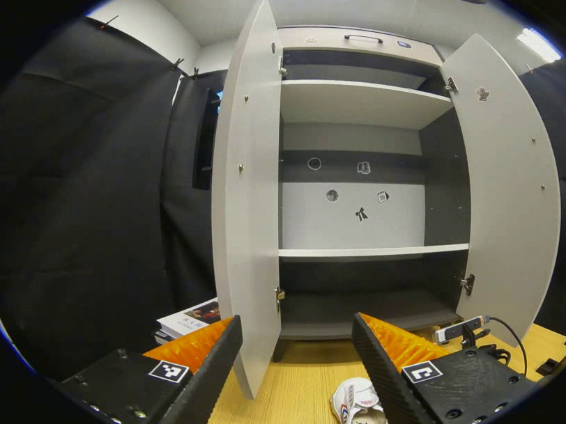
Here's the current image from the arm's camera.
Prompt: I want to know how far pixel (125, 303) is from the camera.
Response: 62.1 centimeters.

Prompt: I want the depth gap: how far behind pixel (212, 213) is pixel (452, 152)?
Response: 25.5 centimeters.

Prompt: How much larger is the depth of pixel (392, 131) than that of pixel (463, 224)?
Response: 24.2 centimeters.

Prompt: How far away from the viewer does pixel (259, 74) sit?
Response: 26.7 centimeters.

